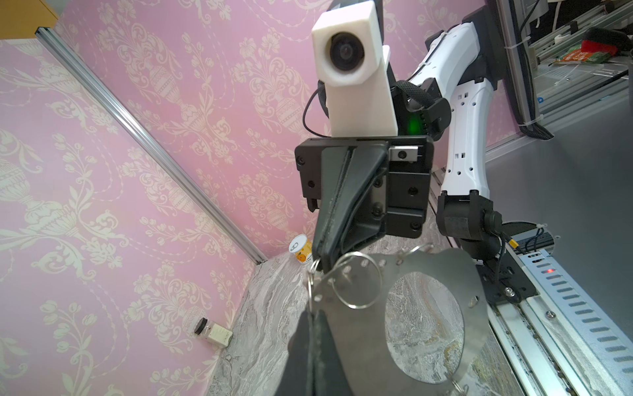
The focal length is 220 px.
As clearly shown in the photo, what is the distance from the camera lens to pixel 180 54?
24.69 inches

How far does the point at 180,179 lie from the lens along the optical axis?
0.81 m

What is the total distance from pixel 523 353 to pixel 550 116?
0.58 meters

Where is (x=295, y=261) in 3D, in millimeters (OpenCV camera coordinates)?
(-66, 228, 804)

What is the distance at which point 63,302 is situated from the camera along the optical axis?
0.48 meters

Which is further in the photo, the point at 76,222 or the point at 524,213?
the point at 76,222

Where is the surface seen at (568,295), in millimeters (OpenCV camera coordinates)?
(382, 141, 332)

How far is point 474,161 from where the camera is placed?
1.237 feet

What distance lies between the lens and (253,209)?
87.9 cm

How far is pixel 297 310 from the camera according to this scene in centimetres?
63.1

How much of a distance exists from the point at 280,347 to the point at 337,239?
58.3 centimetres

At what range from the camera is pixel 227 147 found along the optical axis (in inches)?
29.74

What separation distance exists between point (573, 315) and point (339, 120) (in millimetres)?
433

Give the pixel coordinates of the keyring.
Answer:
[380, 287]

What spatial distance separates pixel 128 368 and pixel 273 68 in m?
0.79

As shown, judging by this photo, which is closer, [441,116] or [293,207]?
[441,116]

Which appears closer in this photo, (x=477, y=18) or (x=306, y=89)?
(x=477, y=18)

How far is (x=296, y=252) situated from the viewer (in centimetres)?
73.7
